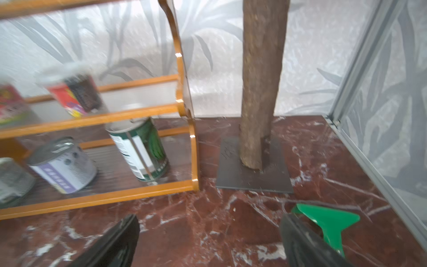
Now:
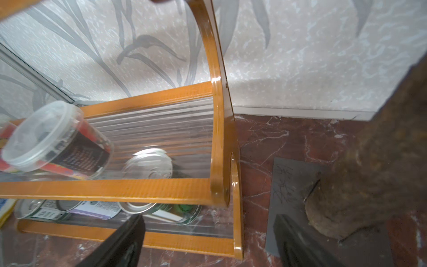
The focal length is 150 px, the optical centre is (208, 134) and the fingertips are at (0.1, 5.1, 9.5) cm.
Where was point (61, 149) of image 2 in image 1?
[73, 82]
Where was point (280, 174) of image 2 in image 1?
[225, 144]
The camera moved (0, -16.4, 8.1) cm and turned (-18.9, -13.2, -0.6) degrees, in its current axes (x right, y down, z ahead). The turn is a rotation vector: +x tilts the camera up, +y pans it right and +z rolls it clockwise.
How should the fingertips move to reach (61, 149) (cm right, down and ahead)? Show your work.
In image 1: (73, 82)
Lens distortion: small
Corrected for the turn = (73, 82) rotated by (18.9, 13.2, 0.6) degrees = (110, 31)
Shift in y = 31 - 149 = -118 px
Pixels from centre = 31 - 134 = -103 px
Depth = (focal length * move down - pixels from centre * move ahead) / shift = (150 * (-16.4) - (-103) * 8.1) / (-118) = (-2460 - (-834.3)) / (-118) = -1625.7 / (-118) = 13.8 cm
Right of the camera = (x - centre x) * depth / focal length = (61 - 208) * 13.8 / 150 = -13.5 cm
Down from the camera = (y - centre y) * depth / focal length = (149 - 134) * 13.8 / 150 = 1.4 cm
Offset = (right, down, depth) - fingertips = (-13.5, 1.4, 13.8) - (0.1, 5.1, 9.5) = (-13.6, -3.7, 4.3) cm
Between the fingers? no
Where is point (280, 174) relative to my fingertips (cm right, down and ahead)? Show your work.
In image 1: (225, 144)
Lens distortion: small
Corrected for the turn = (225, 144) rotated by (18.9, 13.2, 0.6) degrees = (263, 93)
Shift in y = 93 - 174 = -81 px
Pixels from centre = 93 - 134 = -41 px
Depth = (focal length * move down - pixels from centre * move ahead) / shift = (150 * (-16.4) - (-41) * 8.1) / (-81) = (-2460 - (-332.1)) / (-81) = -2127.9 / (-81) = 26.3 cm
Right of the camera: about 12.7 cm
Down from the camera: about 6.5 cm
Offset = (right, down, depth) - fingertips = (12.7, 6.5, 26.3) - (0.1, 5.1, 9.5) = (12.6, 1.4, 16.8) cm
Between the fingers? no
